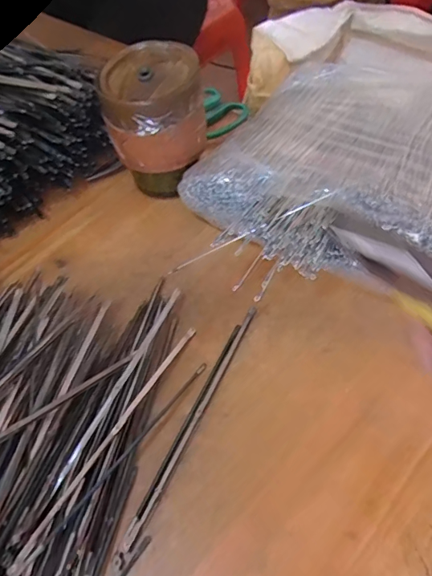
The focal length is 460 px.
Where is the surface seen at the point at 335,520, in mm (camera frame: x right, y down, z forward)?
(68, 133, 259)

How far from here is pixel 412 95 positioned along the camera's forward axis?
1.289 feet

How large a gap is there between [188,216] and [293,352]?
0.166 meters

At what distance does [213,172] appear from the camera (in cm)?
35.3

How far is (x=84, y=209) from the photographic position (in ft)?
1.430

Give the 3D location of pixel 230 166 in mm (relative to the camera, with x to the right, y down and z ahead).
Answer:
(11, -93, 347)

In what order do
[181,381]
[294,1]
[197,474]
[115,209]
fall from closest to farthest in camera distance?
[197,474]
[181,381]
[115,209]
[294,1]

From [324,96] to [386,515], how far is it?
331mm

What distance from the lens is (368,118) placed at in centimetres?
37.4

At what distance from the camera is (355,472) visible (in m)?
0.272

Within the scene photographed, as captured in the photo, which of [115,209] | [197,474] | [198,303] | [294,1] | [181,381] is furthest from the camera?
[294,1]

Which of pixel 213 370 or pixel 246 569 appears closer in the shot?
pixel 246 569

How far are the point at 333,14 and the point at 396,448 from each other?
47.9 centimetres

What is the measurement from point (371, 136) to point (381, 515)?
26.9 centimetres

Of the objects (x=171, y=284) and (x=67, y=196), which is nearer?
(x=171, y=284)

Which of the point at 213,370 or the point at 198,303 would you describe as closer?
the point at 213,370

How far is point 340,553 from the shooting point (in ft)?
0.823

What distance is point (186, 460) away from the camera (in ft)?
0.945

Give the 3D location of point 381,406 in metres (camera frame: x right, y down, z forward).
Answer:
(0.106, 0.076, 0.293)

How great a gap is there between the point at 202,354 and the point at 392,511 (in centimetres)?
15.2

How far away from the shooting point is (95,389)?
30.4cm

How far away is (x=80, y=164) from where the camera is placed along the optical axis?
448 mm

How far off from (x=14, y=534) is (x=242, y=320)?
0.194 meters
